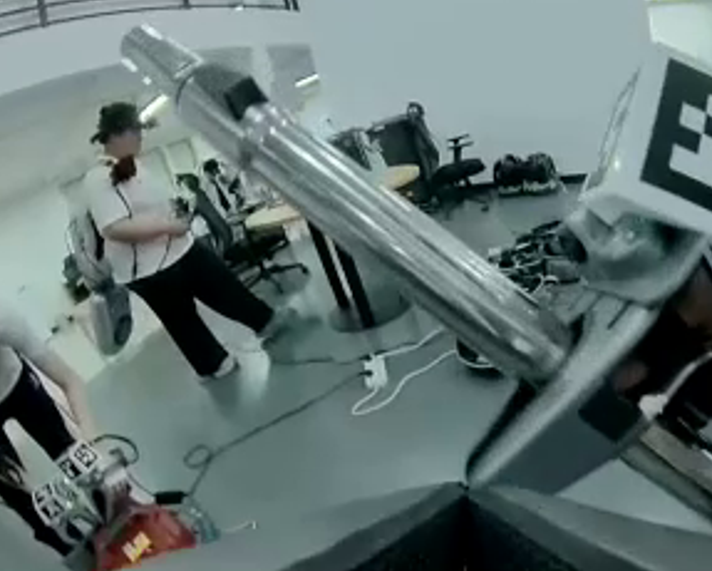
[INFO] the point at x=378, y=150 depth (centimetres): 218.3
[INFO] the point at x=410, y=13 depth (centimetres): 372.7
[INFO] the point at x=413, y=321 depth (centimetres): 206.5
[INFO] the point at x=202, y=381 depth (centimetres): 231.2
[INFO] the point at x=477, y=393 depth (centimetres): 136.8
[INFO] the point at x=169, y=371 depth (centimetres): 264.0
